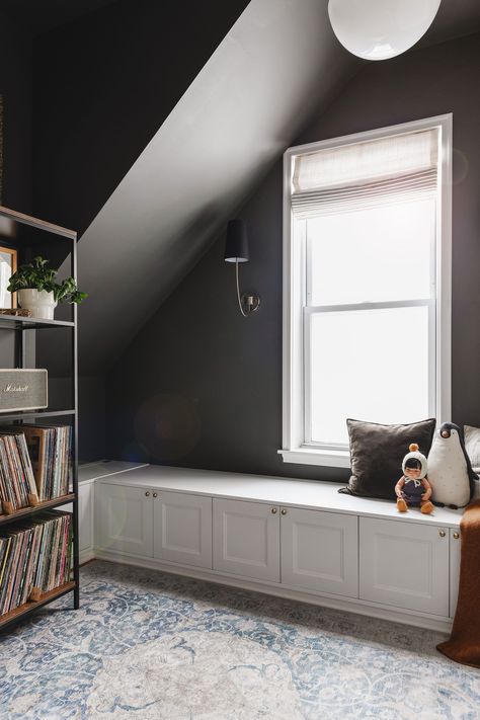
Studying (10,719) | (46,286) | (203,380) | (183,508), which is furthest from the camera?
(203,380)

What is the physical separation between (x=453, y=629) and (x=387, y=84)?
9.25ft

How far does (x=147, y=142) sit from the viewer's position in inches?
94.7

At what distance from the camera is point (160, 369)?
3600mm

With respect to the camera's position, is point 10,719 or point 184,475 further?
point 184,475

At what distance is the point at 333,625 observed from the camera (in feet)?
7.59

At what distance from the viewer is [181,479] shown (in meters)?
3.12

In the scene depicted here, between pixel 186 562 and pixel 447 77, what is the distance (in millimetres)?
3039

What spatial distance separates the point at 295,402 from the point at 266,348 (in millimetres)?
385

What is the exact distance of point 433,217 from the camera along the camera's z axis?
2844mm

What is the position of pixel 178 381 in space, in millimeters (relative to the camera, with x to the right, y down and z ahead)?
(-430, 149, 3529)

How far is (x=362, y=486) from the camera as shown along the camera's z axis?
2656 millimetres

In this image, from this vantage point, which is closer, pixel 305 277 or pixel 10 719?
pixel 10 719

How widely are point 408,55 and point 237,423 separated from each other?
2.39 metres

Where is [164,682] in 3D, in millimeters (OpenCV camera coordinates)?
(-283, 1207, 1886)

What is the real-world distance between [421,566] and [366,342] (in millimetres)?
1292

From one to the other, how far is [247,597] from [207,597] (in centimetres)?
21

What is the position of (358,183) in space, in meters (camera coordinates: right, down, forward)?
(0.70, -1.03, 2.94)

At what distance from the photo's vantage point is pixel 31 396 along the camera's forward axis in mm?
2273

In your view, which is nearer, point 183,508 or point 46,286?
point 46,286

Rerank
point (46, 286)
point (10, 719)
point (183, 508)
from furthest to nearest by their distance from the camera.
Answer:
point (183, 508) > point (46, 286) > point (10, 719)

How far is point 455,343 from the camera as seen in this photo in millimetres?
2684

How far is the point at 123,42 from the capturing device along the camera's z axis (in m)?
2.47
